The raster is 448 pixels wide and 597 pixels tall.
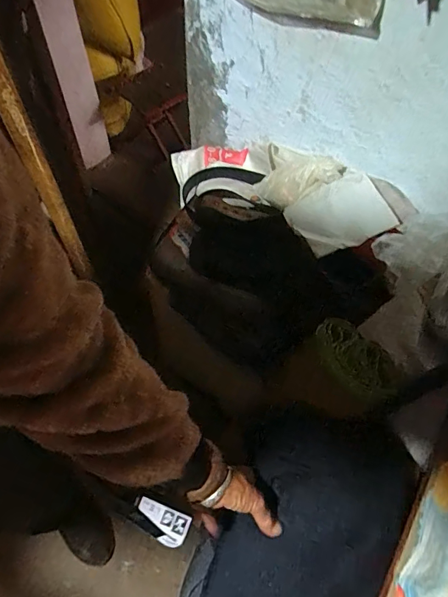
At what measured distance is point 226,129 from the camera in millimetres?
810

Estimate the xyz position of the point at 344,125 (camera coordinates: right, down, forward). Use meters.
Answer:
(0.193, -0.277, 0.650)

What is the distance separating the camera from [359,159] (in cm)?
67.4

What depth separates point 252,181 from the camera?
779 millimetres

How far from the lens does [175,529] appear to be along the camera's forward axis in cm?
40.7

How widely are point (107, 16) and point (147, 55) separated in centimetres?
37.8

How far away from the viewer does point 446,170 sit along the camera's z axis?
0.59 meters

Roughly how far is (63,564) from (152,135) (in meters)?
1.55

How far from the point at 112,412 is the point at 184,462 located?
0.11 m

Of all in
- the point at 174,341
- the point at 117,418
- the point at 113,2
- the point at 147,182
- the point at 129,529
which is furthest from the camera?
the point at 147,182

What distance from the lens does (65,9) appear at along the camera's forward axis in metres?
1.30

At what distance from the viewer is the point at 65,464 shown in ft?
3.45

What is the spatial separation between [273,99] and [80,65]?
3.554ft

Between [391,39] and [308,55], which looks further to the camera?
[308,55]

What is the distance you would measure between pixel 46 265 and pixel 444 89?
1.749 feet

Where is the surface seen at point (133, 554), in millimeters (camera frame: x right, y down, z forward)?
(-214, 604, 996)

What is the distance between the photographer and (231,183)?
795 mm

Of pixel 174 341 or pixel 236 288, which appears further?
pixel 174 341

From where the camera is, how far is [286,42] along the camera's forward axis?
1.965 ft

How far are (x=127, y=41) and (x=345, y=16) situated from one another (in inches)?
53.67

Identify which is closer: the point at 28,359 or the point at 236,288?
the point at 28,359

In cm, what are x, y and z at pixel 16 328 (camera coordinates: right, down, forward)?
(-11.7, 1.7, 23.7)

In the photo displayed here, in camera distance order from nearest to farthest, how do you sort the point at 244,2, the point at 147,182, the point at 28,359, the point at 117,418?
the point at 28,359 → the point at 117,418 → the point at 244,2 → the point at 147,182
